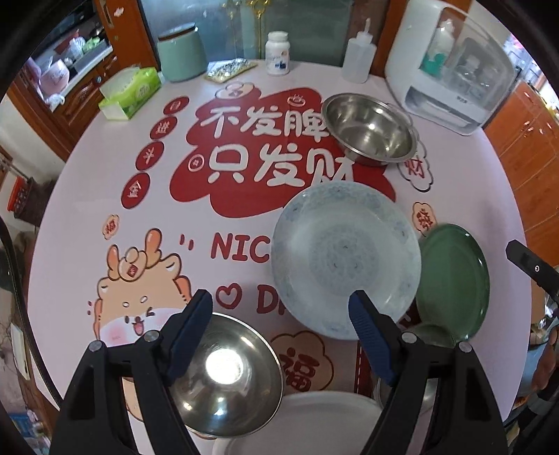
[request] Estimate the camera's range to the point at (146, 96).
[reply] 34.5 cm
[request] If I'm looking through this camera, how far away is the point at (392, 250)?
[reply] 23.8 cm
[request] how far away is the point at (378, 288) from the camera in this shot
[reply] 22.6 cm
